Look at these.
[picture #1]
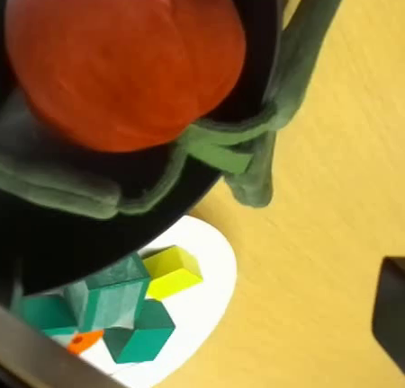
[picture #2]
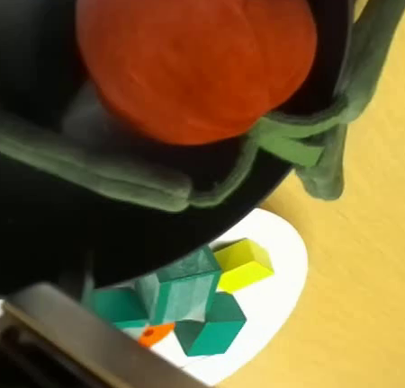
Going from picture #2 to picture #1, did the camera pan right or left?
Right
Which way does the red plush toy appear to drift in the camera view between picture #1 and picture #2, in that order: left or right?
Right
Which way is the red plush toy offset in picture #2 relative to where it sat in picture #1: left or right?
Right
